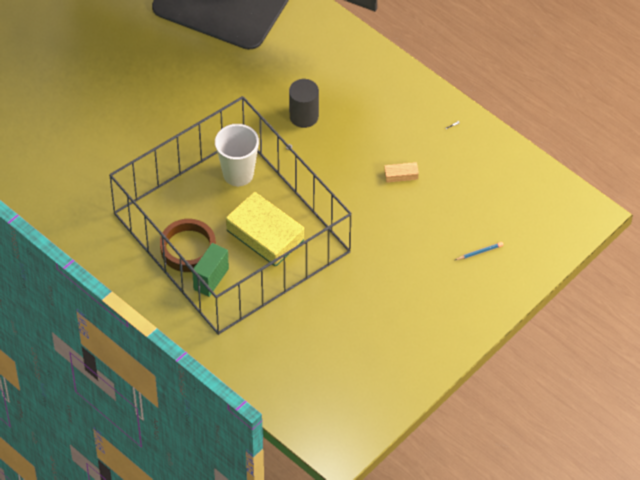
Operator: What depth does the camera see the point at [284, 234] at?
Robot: Its depth is about 420 centimeters.
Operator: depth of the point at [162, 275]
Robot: About 420 centimeters from the camera.
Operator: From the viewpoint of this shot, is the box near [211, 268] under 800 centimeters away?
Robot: Yes
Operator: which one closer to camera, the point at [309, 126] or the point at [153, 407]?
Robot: Should be the point at [153, 407].
